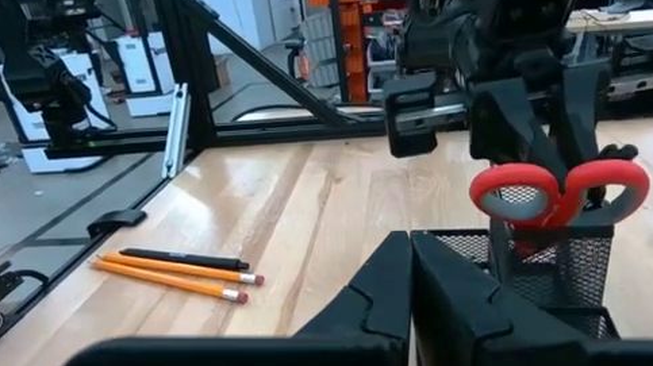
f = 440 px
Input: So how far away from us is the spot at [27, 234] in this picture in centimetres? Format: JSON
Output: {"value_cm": 246.3}
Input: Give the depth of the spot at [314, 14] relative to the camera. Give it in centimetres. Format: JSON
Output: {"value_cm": 259.0}
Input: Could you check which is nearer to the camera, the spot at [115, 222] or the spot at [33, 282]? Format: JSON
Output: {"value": "spot at [33, 282]"}
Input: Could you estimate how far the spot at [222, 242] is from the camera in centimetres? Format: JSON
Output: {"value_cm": 45.0}
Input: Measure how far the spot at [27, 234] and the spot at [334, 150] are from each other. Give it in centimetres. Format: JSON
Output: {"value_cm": 244.1}
